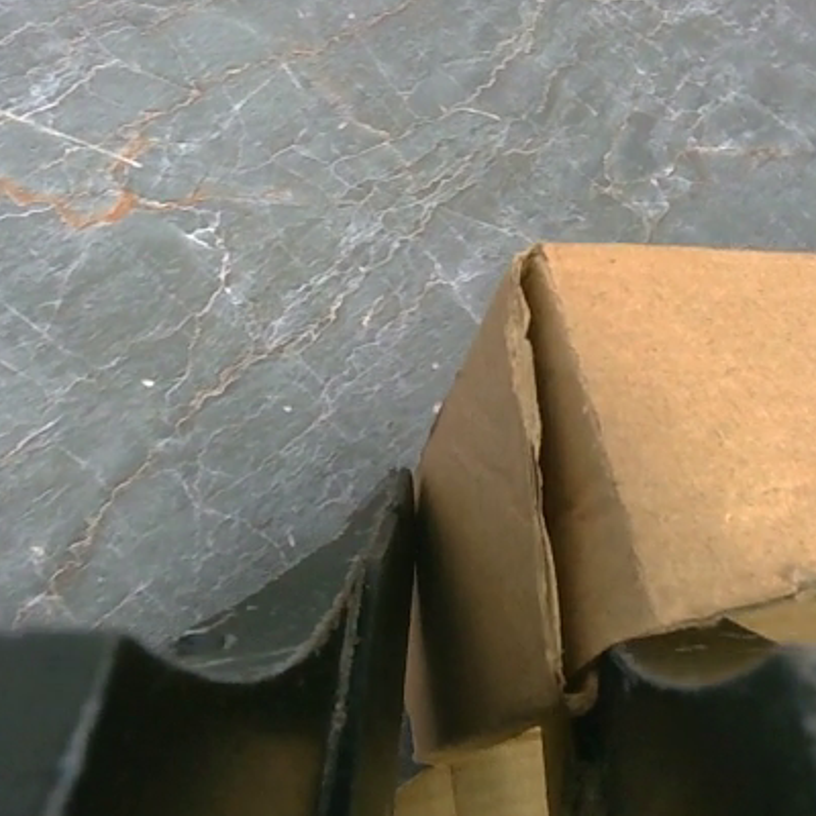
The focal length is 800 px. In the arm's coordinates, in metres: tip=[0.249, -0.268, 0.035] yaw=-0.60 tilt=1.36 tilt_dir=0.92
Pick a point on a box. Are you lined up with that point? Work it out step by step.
Box: at (778, 413)
Where the gripper would land, going straight down: (471, 496)
Offset right in the image ≈ 0.020 m
Offset up in the image ≈ -0.012 m (as if seen from straight overhead; perspective puts the point's pixel above the landing spot)
Image right, in the arm's axes = (cos(yaw), sin(yaw)) = (cos(-0.60), sin(-0.60)) = (0.825, -0.565)
Image up, in the arm's axes = (-sin(yaw), cos(yaw)) = (0.565, 0.825)
Move = offset right · image right + offset up · image up = 0.020 · (0.825, -0.565) + (-0.012) · (0.565, 0.825) = (0.010, -0.021) m
Target = tip + move = (0.249, -0.268) + (0.010, -0.021) = (0.259, -0.289) m
Length of the move = √(0.010² + (-0.021)²) = 0.023 m
Lined up (within 0.02 m)? 0.023 ≥ 0.02, so no
